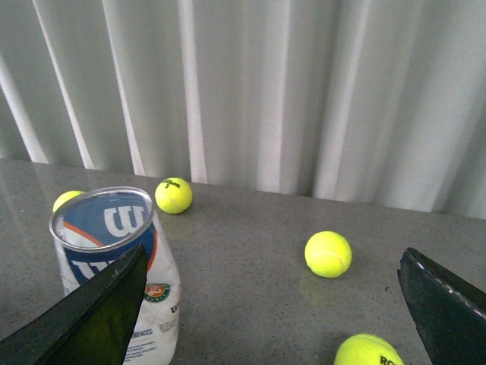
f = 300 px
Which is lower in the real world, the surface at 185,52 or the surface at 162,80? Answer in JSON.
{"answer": "surface at 162,80"}

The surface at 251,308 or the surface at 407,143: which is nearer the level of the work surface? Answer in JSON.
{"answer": "surface at 251,308"}

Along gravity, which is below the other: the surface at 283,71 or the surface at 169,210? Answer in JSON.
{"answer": "surface at 169,210"}

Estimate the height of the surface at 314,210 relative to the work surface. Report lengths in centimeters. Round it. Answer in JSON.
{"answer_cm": 0}

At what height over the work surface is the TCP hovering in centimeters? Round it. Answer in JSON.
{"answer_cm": 28}

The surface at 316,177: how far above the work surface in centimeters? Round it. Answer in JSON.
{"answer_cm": 4}

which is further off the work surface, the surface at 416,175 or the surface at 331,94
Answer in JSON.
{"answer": "surface at 331,94"}

